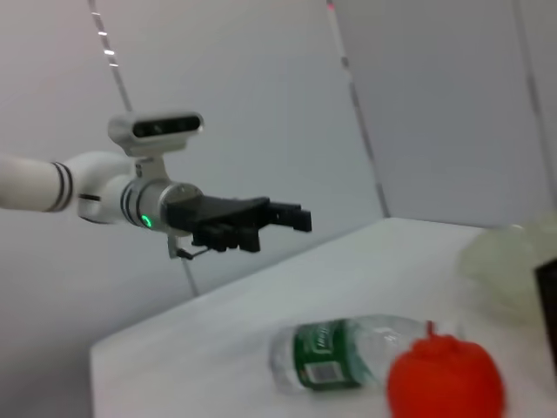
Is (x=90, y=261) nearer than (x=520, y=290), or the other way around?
(x=520, y=290)

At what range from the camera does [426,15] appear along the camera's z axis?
0.762 meters

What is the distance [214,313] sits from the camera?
0.819 metres

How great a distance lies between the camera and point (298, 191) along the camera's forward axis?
3.266ft

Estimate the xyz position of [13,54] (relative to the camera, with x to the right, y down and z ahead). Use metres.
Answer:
(-0.419, -0.241, 0.822)

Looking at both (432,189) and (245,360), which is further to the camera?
(432,189)

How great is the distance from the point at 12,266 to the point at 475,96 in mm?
752

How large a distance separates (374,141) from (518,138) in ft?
1.120

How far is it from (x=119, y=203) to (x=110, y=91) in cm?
36.3

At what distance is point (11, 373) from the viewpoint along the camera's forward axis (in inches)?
34.17

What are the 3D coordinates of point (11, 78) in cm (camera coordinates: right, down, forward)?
(-42.3, -20.4, 82.5)

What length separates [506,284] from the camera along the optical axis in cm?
57.3

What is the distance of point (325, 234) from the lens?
1.022m

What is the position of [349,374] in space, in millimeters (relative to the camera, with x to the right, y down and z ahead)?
(55, 138, 445)

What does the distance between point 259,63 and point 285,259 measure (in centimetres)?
36.4

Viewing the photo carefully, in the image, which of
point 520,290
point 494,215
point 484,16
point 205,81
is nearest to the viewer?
point 520,290

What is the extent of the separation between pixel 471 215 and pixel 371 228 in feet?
0.743

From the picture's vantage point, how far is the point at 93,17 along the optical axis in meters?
0.853

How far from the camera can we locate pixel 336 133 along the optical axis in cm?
100.6

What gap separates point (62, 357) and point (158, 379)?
327mm

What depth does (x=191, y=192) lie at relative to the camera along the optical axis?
0.549m

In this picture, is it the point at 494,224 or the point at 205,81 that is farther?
the point at 205,81

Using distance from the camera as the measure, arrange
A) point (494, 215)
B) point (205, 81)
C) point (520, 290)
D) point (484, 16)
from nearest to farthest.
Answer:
point (520, 290) → point (484, 16) → point (494, 215) → point (205, 81)
